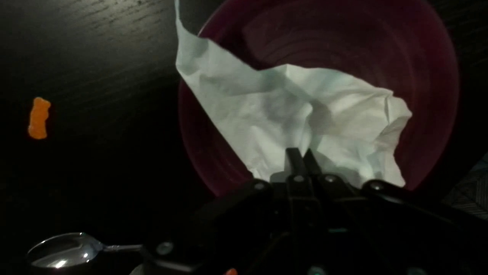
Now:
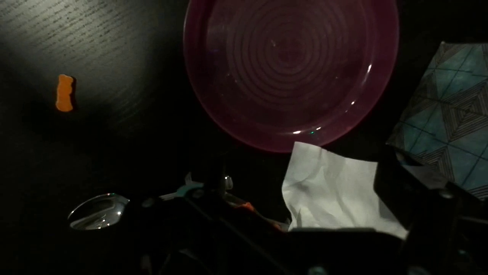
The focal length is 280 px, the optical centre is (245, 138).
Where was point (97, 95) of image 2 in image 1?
[75, 126]
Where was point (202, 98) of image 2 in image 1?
[192, 153]
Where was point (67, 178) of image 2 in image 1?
[34, 208]
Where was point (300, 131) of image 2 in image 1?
hidden
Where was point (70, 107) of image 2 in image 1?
[44, 135]
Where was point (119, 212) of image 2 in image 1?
[86, 253]
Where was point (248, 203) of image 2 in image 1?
[232, 268]
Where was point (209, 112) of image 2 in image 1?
[198, 170]
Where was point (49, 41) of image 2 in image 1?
[26, 58]
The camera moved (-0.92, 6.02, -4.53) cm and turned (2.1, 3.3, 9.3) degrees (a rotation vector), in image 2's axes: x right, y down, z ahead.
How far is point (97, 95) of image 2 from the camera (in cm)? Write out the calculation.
In image 1: (75, 126)
Lens distortion: small
With the camera's turn undone = (75, 126) rotated by (-2.1, -3.3, -9.3) degrees = (53, 166)
Parallax in y = 166 − 95 = 71 px
Pixels from centre = 166 − 138 = 28 px
Depth = (focal length × move down − pixels from centre × move ahead) ÷ parallax = (280 × 6.02 − 28 × (-4.53)) ÷ 71 = (1685.6 − (-126.84)) ÷ 71 = 1812.44 ÷ 71 = 25.5 cm
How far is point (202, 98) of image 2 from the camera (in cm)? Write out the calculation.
In image 1: (192, 153)
Lens distortion: small
With the camera's turn undone = (192, 153) rotated by (-2.1, -3.3, -9.3) degrees = (179, 173)
Parallax in y = 173 − 98 = 75 px
Pixels from centre = 173 − 138 = 35 px
Depth = (focal length × move down − pixels from centre × move ahead) ÷ parallax = (280 × 6.02 − 35 × (-4.53)) ÷ 75 = (1685.6 − (-158.55)) ÷ 75 = 1844.15 ÷ 75 = 24.6 cm
